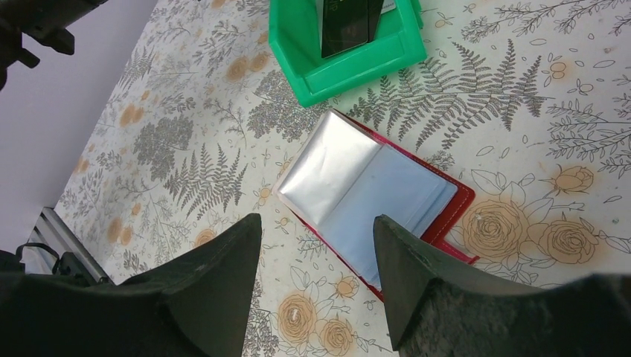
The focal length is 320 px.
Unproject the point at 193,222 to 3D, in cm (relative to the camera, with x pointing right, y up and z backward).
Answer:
(-15.2, -4.9, -38.8)

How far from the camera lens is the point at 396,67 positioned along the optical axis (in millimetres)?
266

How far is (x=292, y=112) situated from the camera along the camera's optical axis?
35.4 centimetres

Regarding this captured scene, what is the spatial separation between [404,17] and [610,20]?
13.7 centimetres

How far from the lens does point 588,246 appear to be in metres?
0.188

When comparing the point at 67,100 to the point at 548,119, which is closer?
the point at 548,119

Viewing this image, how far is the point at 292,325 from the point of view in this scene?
27.5cm

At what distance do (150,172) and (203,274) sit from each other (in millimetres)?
454

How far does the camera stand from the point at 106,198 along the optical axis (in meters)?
0.527

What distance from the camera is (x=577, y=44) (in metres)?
0.223

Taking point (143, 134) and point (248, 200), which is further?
point (143, 134)

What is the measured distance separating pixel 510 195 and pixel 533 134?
1.82 inches

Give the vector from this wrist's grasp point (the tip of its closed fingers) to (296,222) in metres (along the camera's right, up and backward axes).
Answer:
(-0.020, -0.020, -0.157)

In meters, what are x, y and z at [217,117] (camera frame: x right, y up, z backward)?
(-0.134, 0.086, -0.427)

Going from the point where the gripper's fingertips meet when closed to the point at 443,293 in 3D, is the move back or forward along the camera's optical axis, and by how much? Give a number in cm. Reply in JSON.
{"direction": "back", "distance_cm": 8.2}

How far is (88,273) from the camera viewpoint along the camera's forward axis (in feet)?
1.555

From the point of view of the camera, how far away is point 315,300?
27.0 centimetres

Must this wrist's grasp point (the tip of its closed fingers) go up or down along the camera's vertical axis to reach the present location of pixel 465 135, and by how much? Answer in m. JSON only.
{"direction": "up", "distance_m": 0.054}

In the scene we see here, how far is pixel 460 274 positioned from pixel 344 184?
0.202 meters

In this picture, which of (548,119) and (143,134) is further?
(143,134)

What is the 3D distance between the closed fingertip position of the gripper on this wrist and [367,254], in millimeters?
110

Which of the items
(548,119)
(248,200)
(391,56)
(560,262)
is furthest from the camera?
(248,200)

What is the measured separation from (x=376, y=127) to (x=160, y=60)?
0.473 meters

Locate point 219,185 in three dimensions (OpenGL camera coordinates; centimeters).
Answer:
(-11.8, -0.4, -38.3)

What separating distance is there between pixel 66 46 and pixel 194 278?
11.47 inches

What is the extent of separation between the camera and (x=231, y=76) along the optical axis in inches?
17.25

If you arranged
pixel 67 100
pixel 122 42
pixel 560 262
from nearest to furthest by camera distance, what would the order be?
pixel 560 262 → pixel 67 100 → pixel 122 42
